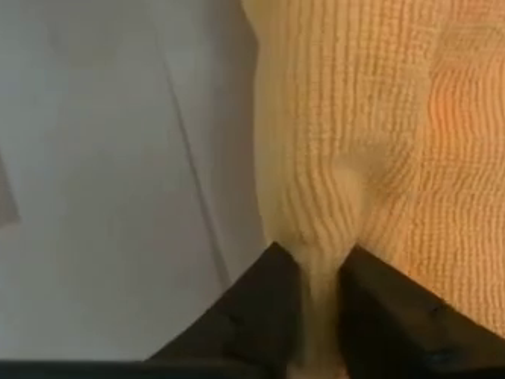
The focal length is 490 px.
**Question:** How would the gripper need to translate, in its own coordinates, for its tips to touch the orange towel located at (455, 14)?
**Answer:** 3.7cm right, 5.1cm up and 3.1cm forward to reach the orange towel.

